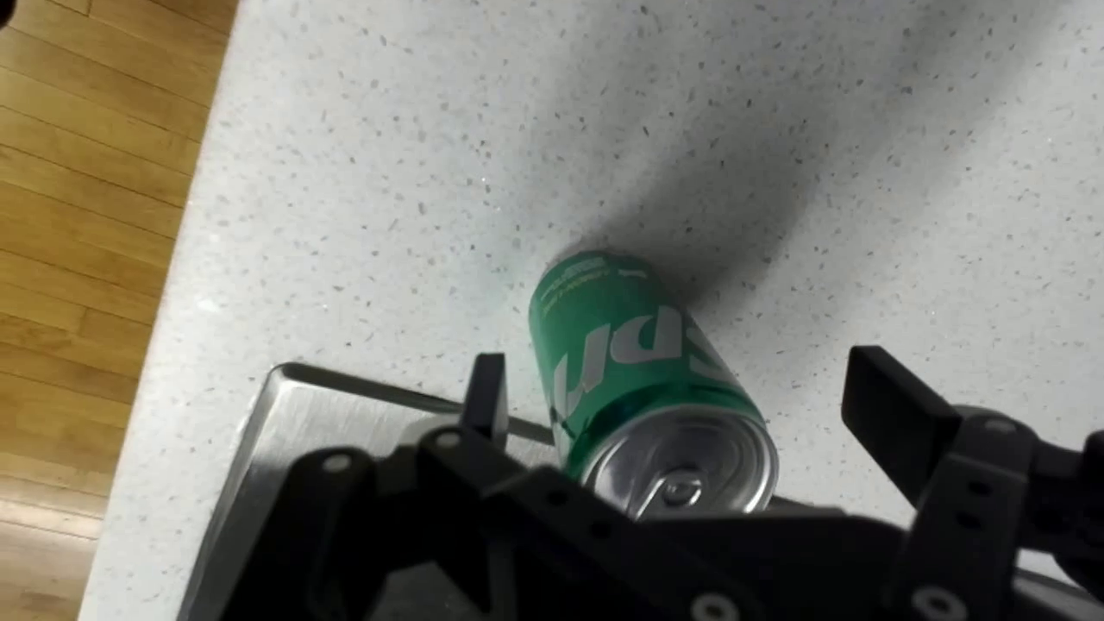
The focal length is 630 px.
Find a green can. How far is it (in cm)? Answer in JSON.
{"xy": [665, 445], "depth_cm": 16.3}
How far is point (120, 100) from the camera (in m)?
0.966
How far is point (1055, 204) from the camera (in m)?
0.268
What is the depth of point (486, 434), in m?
0.123
